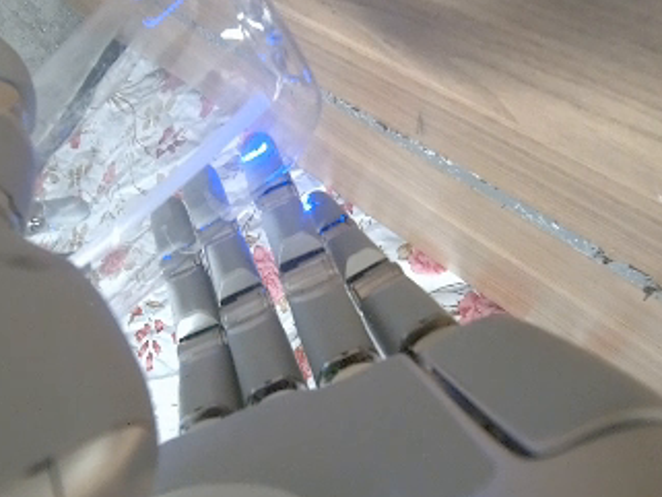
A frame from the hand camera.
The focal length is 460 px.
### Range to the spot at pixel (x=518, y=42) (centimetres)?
17.3 cm

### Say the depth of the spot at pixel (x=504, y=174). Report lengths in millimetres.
261 mm

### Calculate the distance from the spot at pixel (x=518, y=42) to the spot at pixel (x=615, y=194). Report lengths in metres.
0.080 m

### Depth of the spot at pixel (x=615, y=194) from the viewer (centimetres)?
21.2 cm

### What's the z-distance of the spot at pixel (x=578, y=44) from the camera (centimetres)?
15.8 cm

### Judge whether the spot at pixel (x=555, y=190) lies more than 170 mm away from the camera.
Yes

